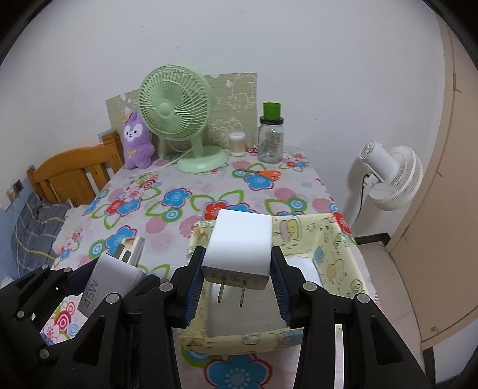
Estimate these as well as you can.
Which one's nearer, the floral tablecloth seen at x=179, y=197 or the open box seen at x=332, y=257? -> open box
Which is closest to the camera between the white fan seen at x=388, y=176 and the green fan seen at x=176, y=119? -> green fan
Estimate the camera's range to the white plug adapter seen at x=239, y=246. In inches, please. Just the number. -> 4.2
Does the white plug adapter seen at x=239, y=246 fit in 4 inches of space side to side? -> yes
